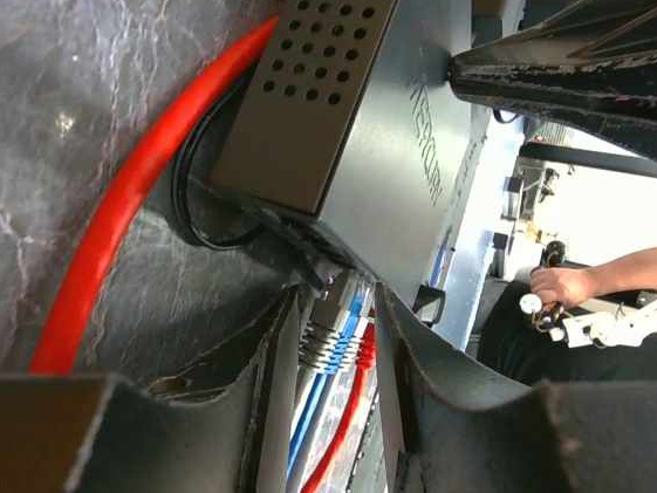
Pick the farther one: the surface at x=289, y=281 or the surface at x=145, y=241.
the surface at x=289, y=281
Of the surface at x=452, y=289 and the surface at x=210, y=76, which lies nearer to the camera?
the surface at x=210, y=76
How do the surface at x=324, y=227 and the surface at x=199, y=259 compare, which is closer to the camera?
the surface at x=324, y=227
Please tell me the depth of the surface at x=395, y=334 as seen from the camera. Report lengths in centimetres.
10.2cm
